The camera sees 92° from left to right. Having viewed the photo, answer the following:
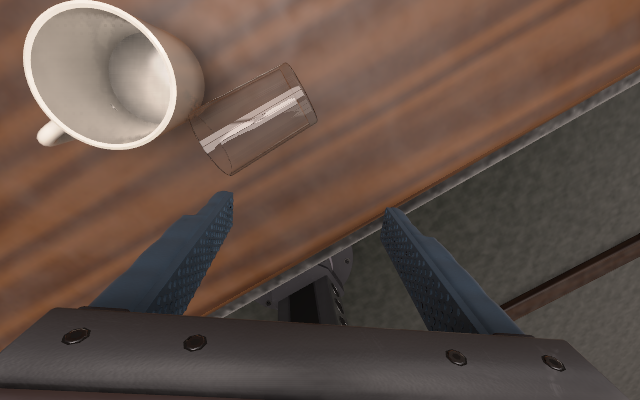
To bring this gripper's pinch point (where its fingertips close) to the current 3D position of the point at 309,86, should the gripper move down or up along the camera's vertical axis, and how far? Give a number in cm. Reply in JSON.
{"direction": "up", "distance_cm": 12.3}

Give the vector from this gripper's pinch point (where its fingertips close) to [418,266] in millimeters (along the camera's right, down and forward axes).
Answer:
(54, 21, -61)

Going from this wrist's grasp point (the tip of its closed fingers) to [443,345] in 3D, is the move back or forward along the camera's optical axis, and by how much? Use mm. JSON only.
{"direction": "back", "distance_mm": 134}

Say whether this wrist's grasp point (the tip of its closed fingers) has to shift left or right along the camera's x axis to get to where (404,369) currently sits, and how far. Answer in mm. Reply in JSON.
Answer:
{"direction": "right", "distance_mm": 25}

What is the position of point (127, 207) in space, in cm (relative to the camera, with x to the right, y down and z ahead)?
(-20.4, 0.8, 32.8)

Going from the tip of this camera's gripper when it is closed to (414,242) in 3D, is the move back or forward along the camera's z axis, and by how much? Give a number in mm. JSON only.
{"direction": "back", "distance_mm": 50}

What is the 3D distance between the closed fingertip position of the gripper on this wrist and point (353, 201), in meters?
0.15

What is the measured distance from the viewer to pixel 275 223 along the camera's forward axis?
13.95 inches

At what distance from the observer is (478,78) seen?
0.32 metres

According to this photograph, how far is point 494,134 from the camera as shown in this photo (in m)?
0.34

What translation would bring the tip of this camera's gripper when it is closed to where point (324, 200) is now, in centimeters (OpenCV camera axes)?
(1.2, -1.0, 14.3)

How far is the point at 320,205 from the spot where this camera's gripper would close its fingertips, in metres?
0.14

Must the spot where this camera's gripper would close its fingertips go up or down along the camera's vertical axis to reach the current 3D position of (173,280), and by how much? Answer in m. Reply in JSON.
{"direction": "down", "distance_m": 0.017}

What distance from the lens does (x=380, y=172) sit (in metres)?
0.35

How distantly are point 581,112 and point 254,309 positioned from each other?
4.172ft

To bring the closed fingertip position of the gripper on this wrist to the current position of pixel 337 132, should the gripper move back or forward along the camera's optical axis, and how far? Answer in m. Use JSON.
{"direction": "forward", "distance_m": 0.117}

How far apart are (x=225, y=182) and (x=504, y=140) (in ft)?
1.04

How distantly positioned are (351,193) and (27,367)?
0.31 m

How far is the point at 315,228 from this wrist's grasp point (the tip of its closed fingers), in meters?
0.16

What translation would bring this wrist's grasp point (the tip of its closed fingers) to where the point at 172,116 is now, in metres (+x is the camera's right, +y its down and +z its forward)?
(-0.095, -0.069, 0.006)
